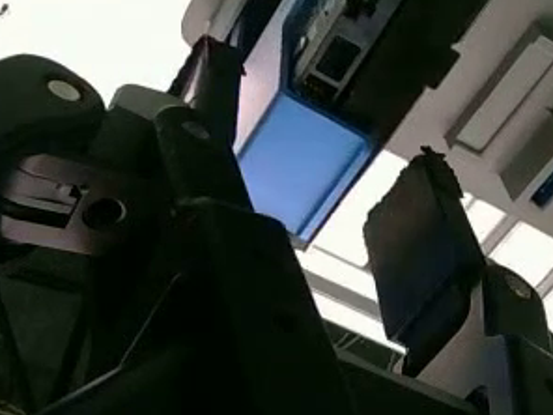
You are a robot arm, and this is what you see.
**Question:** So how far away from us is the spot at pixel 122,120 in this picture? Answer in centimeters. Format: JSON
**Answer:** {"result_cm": 11.3}

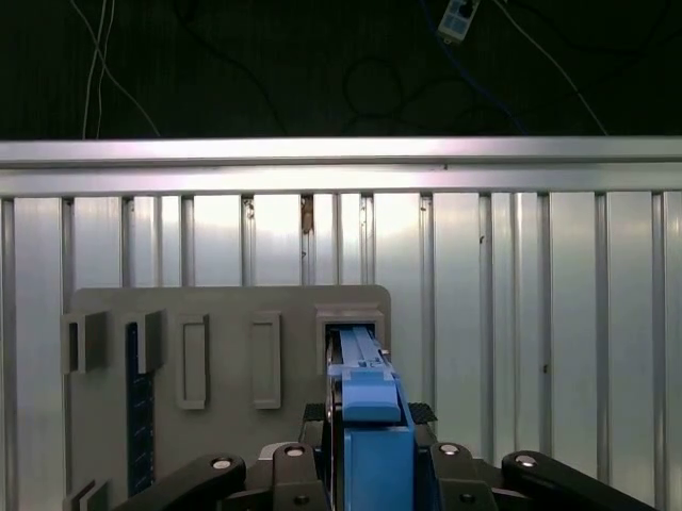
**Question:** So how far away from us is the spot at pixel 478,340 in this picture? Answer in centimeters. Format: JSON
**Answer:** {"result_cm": 28.5}

